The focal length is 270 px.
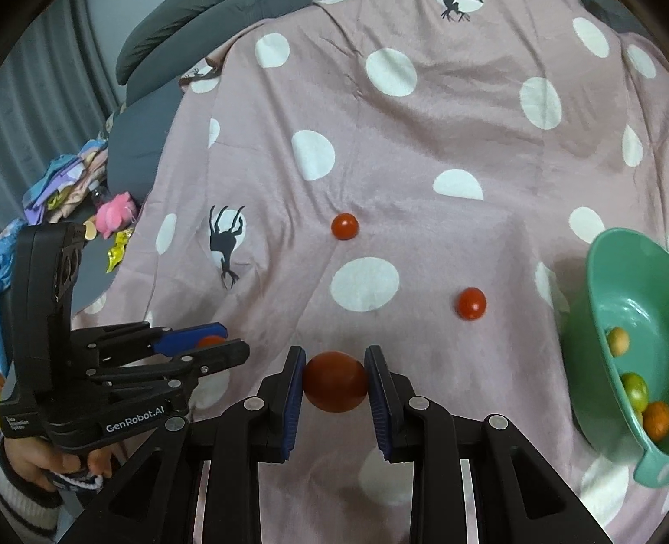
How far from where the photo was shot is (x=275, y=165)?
0.332 m

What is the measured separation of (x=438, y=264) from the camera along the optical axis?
255mm

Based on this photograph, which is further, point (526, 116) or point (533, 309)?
point (526, 116)

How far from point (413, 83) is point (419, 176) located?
127 mm

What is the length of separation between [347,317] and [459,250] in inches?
5.34

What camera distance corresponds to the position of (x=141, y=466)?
0.041m

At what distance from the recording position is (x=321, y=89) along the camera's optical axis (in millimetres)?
308

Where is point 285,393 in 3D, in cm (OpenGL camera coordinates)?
(-1.7, -4.1, -8.3)

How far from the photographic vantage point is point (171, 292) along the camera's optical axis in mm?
292

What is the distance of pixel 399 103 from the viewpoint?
0.922 ft

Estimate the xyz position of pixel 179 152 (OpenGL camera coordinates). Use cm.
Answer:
(-28.0, 22.1, -38.9)

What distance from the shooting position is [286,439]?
6.7 cm

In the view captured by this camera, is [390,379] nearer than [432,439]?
No

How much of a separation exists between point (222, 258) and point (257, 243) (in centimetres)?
4.7

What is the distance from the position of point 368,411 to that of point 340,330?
79 millimetres

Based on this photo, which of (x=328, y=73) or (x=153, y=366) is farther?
(x=328, y=73)

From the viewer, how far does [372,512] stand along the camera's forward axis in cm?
10.1

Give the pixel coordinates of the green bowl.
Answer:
(614, 273)
